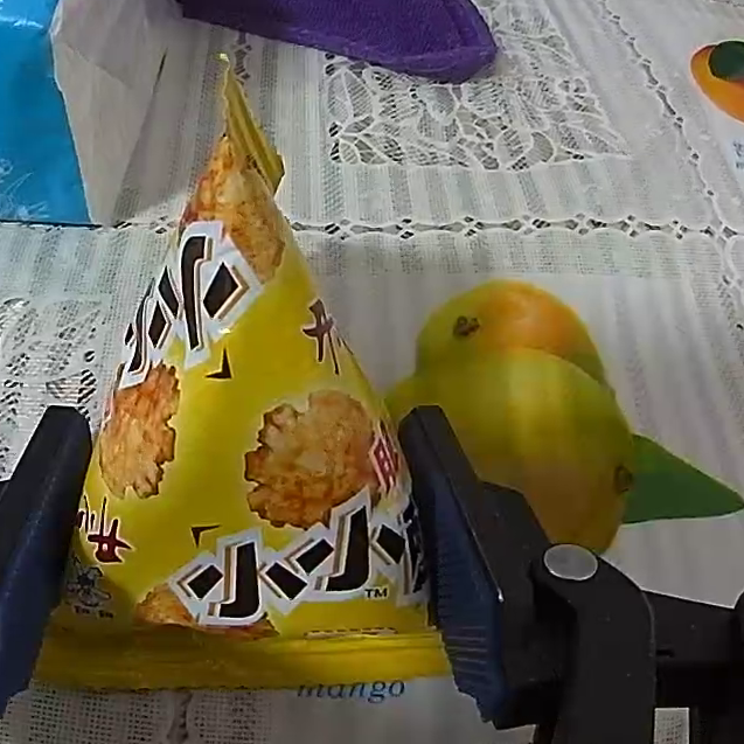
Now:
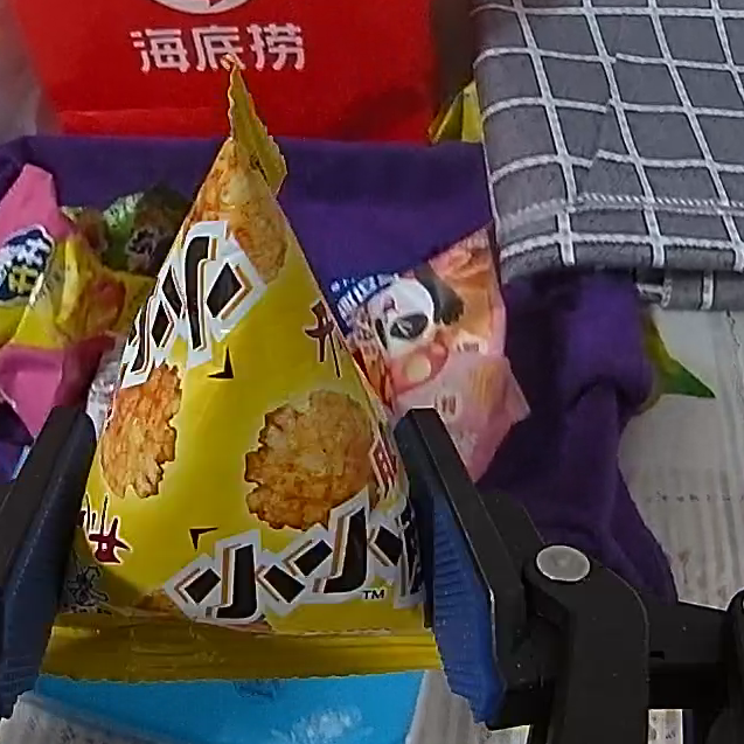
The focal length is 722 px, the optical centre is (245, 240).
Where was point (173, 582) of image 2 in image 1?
moved
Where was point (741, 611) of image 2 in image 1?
on the gripper
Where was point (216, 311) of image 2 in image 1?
moved
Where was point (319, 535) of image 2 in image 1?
moved
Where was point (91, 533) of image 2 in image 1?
on the gripper
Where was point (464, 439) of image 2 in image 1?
out of view
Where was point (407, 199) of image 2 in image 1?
out of view
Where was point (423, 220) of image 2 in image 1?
out of view
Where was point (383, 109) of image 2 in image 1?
out of view
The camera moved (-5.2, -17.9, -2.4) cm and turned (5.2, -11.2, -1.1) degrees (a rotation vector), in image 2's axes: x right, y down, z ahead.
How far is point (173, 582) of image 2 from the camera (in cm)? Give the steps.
In image 1: it moved, so can't triangulate
Estimated depth ~ 8.3 cm
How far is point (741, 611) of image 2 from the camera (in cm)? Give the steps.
In image 1: it moves with the camera, so can't triangulate
Estimated depth ~ 6.1 cm
